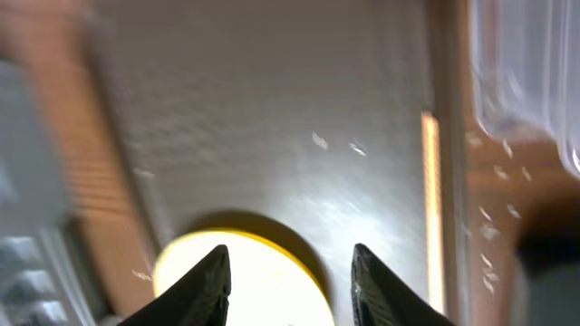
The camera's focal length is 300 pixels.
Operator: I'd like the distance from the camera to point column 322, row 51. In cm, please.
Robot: Maybe 21.5 cm.
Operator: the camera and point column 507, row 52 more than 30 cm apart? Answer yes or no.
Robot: No.
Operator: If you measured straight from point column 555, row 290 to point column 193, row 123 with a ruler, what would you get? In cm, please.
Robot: approx 28.9 cm
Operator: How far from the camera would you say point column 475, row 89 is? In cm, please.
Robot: I'd estimate 19.5 cm.
